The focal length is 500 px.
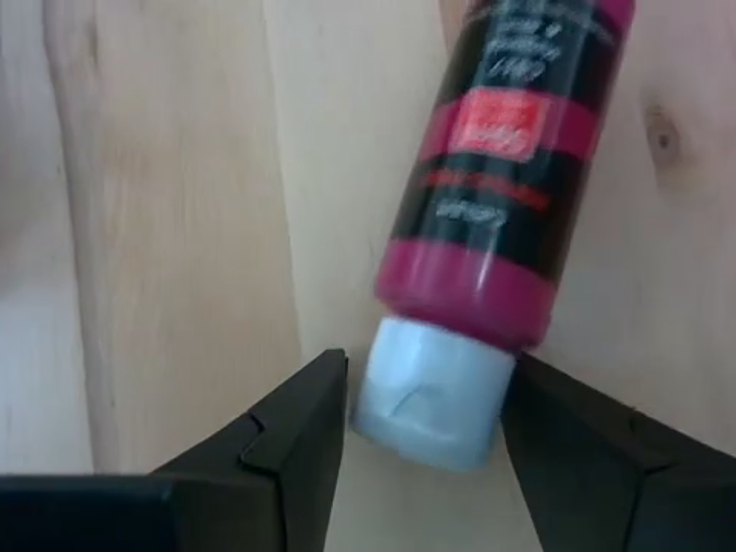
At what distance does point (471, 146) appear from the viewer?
0.282ft

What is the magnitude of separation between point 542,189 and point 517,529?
0.237 ft

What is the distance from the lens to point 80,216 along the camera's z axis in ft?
0.395

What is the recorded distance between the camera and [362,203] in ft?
0.386

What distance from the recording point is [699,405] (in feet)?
0.350

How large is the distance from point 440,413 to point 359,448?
0.033 meters

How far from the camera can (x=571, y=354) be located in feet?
0.360

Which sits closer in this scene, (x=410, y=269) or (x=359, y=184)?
(x=410, y=269)

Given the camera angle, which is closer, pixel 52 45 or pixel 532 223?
pixel 532 223

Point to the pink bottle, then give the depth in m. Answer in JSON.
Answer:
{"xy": [512, 200], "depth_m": 0.082}

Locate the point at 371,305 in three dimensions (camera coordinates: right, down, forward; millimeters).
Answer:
(1, 7, 114)

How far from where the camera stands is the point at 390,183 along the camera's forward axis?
0.388ft

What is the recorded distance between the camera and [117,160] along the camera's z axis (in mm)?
122

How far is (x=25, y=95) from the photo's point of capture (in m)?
0.126

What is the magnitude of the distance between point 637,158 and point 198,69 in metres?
0.109

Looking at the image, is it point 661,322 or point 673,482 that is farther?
point 661,322

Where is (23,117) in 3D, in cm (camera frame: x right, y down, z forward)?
(-8.6, -4.0, 12.5)

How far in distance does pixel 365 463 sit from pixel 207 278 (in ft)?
0.182
